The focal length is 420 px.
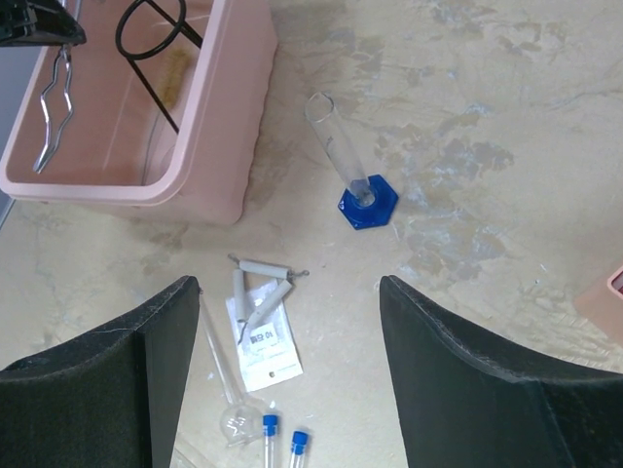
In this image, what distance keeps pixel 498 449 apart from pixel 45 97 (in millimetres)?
491

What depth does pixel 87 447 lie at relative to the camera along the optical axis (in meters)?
0.067

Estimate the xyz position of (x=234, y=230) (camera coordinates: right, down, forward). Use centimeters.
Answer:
(-8.4, -0.4, 45.3)

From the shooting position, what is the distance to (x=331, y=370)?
0.378 m

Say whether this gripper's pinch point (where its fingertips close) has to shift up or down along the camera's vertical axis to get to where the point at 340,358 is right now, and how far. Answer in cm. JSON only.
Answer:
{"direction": "down", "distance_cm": 9.4}

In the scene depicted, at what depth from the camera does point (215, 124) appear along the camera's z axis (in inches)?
14.33

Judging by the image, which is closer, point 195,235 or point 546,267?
point 546,267

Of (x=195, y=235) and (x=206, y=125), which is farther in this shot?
(x=195, y=235)

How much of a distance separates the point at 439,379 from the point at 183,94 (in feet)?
1.718

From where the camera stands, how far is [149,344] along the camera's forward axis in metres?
0.096

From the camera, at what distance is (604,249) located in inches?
13.41

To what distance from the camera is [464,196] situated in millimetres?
387

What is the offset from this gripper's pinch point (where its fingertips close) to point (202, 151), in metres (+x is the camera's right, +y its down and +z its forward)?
(-0.082, -0.086, 0.198)

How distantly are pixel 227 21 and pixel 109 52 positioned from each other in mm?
209

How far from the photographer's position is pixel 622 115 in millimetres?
366

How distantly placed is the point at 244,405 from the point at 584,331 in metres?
0.293

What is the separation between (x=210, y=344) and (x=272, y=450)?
11.7 cm

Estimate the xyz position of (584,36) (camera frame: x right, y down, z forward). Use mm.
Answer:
(249, -180, 396)

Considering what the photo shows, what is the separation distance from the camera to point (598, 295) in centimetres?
27.9

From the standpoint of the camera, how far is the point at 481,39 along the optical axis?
1.404ft

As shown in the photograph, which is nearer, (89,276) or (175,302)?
(175,302)

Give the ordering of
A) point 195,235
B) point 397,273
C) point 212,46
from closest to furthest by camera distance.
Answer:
point 212,46
point 397,273
point 195,235

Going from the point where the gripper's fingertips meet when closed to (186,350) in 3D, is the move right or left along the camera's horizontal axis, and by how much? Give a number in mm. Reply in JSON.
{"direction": "left", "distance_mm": 31}

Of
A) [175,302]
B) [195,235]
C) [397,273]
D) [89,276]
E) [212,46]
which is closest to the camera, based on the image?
[175,302]

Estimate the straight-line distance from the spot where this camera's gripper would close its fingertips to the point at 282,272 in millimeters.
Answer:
264

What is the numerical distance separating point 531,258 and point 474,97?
0.163m

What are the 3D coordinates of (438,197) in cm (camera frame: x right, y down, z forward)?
(11.6, -3.3, 39.5)
